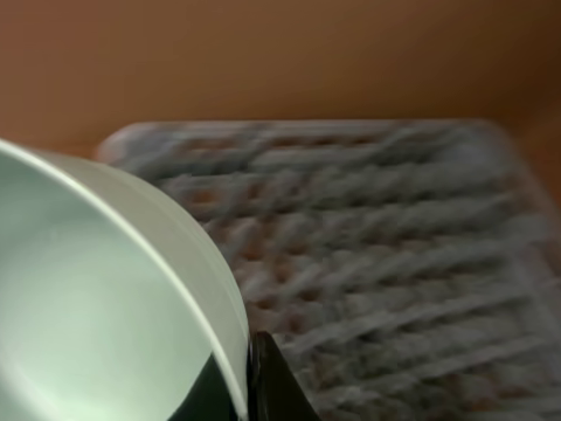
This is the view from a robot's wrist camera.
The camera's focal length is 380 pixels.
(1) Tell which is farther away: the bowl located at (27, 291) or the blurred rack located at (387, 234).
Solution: The blurred rack
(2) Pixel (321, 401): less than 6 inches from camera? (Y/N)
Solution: N
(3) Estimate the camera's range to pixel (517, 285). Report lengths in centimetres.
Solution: 49.0 centimetres
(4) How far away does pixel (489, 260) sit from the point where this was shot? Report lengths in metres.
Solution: 0.508 metres
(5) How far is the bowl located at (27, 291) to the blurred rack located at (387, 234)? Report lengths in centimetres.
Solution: 42.1 centimetres
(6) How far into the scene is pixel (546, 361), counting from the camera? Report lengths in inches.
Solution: 17.3 inches
